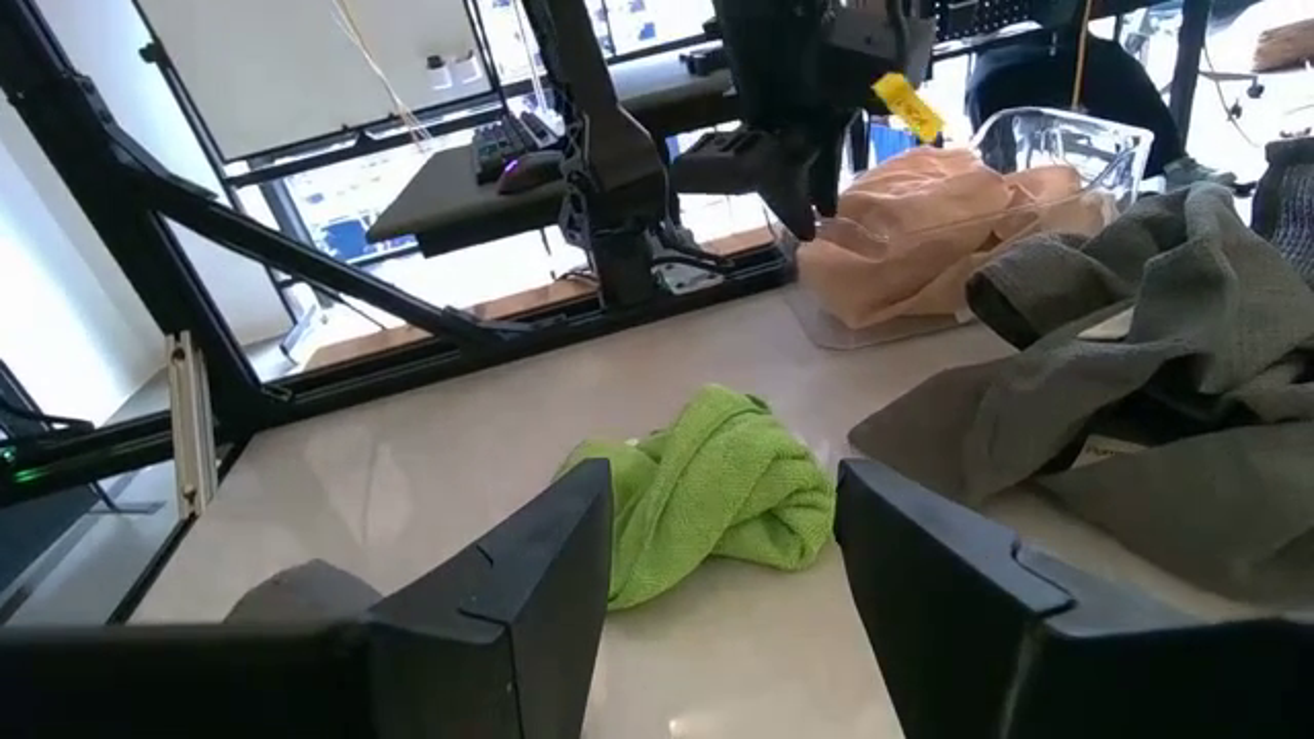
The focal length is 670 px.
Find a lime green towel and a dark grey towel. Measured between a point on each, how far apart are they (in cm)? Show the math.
Lime green towel: at (723, 489), depth ≈ 33.2 cm
Dark grey towel: at (1202, 499), depth ≈ 26.8 cm
Gap in the image plane ≈ 19.0 cm
Depth gap = 33.2 - 26.8 = 6.4 cm
Straight-line distance = √(gap in the image plane² + depth gap²) = √(19.0² + 6.4²) = 20.0 cm
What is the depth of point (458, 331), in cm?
59.5
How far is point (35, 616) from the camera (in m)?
1.702
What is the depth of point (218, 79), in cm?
265.0
